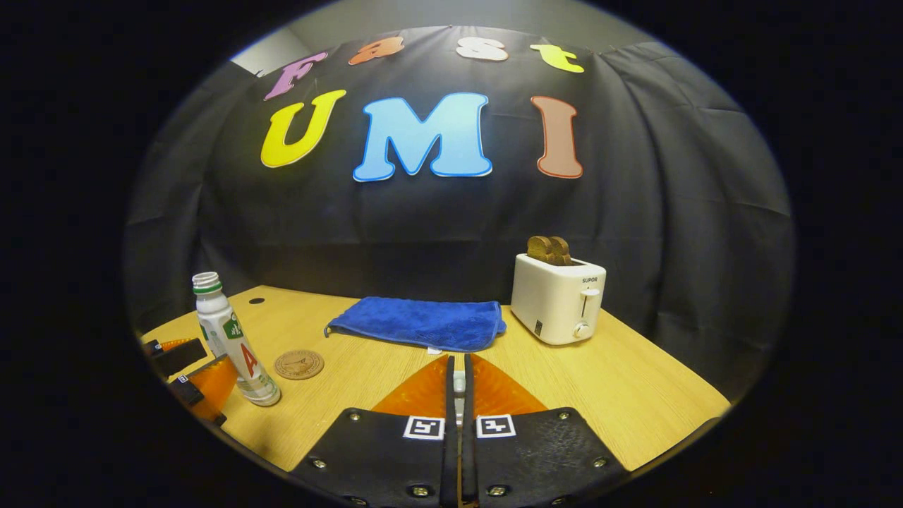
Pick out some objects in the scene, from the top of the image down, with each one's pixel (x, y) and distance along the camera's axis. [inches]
blue letter M: [455, 119]; 20.8 in
brown letter I: [559, 159]; 21.9 in
white toaster: [559, 305]; 14.1 in
blue towel: [458, 327]; 16.4 in
round brown coaster: [297, 364]; 10.5 in

